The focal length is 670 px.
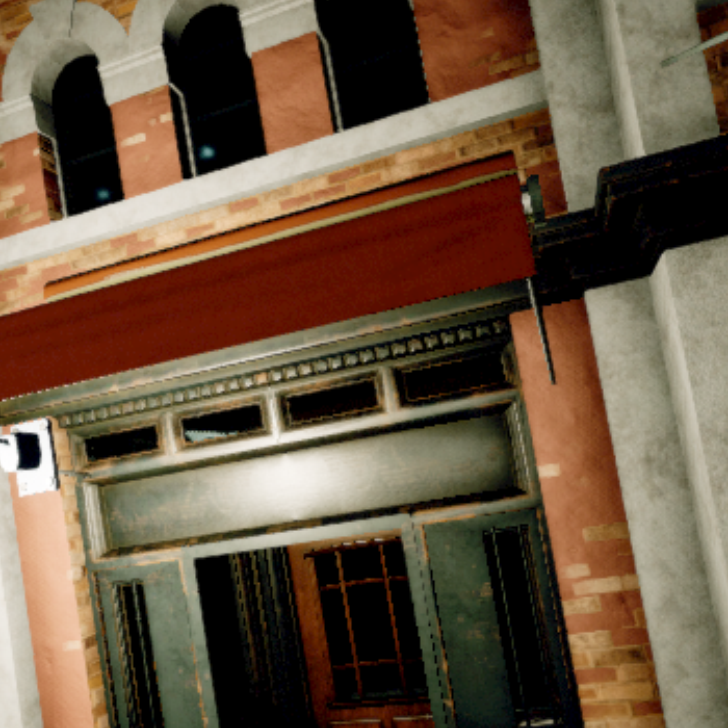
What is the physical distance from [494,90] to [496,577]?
2.60m

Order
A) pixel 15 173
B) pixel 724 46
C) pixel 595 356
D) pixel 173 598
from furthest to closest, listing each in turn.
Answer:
1. pixel 15 173
2. pixel 173 598
3. pixel 595 356
4. pixel 724 46

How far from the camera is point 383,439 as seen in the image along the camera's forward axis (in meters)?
3.85

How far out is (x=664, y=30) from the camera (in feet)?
9.35

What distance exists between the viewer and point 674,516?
9.92 ft

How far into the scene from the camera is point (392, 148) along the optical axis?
3743mm

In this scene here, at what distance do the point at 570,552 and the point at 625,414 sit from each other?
755 mm

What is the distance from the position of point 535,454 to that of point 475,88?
6.48 ft

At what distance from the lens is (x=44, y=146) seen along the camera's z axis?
4586mm

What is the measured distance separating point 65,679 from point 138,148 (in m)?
3.35

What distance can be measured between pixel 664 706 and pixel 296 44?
4.02 meters

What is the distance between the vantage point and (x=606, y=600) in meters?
3.21

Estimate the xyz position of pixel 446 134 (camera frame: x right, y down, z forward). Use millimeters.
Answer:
(444, -1204, 3680)

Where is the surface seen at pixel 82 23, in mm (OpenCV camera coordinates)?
(-1769, -2112, 4489)

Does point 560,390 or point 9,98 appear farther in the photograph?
point 9,98

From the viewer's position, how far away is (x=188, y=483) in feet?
13.8

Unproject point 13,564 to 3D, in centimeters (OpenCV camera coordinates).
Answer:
(-224, 130, 421)

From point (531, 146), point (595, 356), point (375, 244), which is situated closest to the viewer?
point (375, 244)

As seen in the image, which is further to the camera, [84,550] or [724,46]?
[84,550]

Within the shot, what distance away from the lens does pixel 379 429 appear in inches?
150

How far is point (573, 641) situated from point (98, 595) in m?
2.96

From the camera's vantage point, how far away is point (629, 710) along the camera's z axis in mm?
3120

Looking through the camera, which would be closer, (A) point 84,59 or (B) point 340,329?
(B) point 340,329
